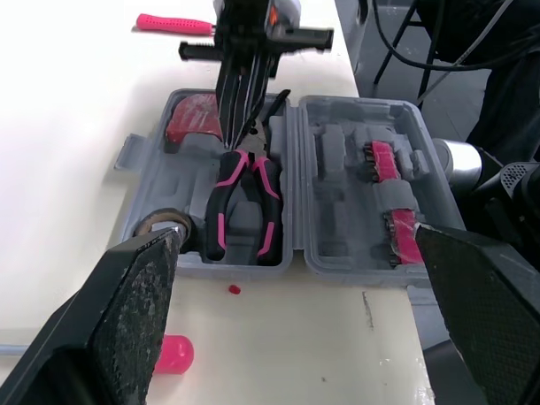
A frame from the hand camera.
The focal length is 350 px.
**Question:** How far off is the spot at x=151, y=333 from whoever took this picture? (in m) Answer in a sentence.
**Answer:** In this image, the depth of the spot at x=151, y=333 is roughly 0.08 meters.

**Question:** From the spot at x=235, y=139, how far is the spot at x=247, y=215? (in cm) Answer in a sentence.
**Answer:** The straight-line distance between the spot at x=235, y=139 and the spot at x=247, y=215 is 6 centimeters.

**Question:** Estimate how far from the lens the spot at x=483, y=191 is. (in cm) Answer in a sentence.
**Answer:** The spot at x=483, y=191 sits 36 centimeters from the camera.

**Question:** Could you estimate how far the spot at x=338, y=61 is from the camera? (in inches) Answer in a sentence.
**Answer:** The camera is separated from the spot at x=338, y=61 by 17 inches.

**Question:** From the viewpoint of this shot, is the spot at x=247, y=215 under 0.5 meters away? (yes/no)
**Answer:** Yes

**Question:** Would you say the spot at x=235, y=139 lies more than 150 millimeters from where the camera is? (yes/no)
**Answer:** Yes

